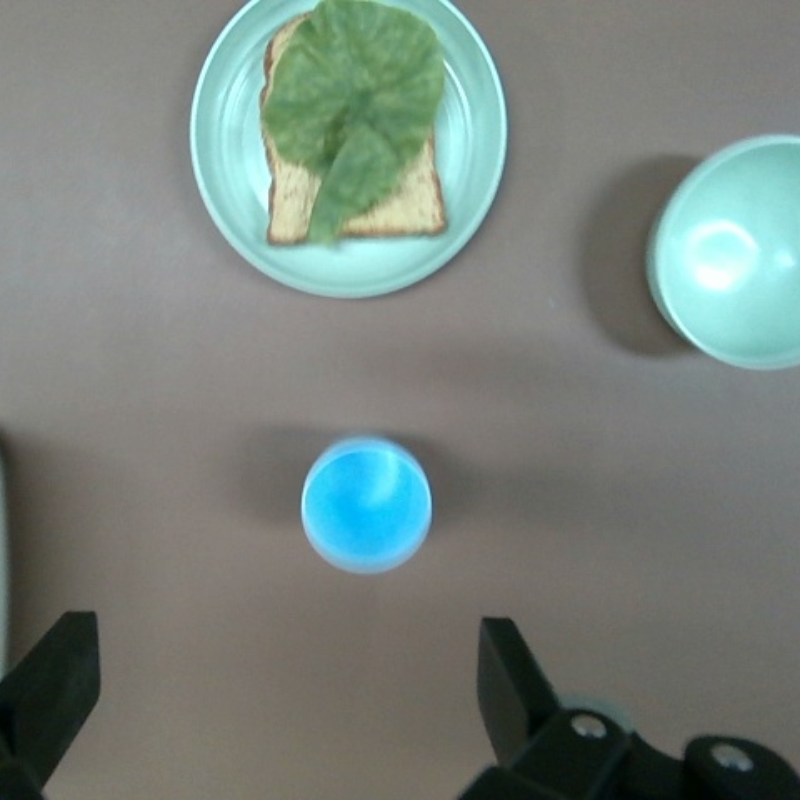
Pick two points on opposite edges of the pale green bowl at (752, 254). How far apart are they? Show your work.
Physical size ≈ 13.6 cm
Edges: (753, 139), (753, 367)
Apparent size = 367 − 139 = 228 px
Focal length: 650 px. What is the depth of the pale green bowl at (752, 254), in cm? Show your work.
Distance from the camera = focal length × physical size / apparent size = 650 × 13.6 / 228 = 38.8 cm
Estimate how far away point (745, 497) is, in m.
0.465
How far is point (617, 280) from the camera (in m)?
0.441
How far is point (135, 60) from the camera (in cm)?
42.0
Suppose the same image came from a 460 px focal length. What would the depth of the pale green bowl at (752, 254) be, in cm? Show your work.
Distance from the camera = focal length × physical size / apparent size = 460 × 13.6 / 228 = 27.4 cm
